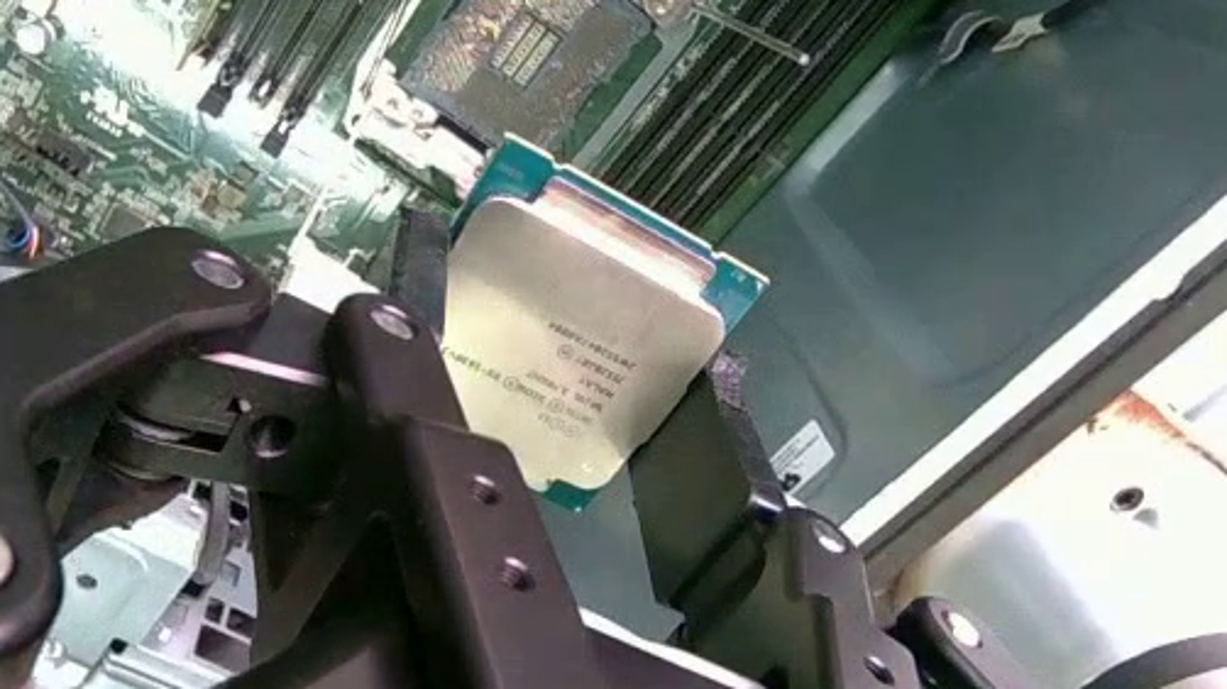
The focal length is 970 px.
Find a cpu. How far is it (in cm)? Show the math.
Position in the image: (587, 362)
Opposite edges: (446, 265), (679, 399)
Span in pixels = √((679 - 446)² + (399 - 265)²) = 269 px
Real span ≈ 4.2 cm
Distance from the camera = focal length · real span / span in pixels = 970 · 4.2 / 269 = 15.1 cm
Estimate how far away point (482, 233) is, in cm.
13.5
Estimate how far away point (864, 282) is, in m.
0.252
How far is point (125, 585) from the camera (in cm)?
29.1
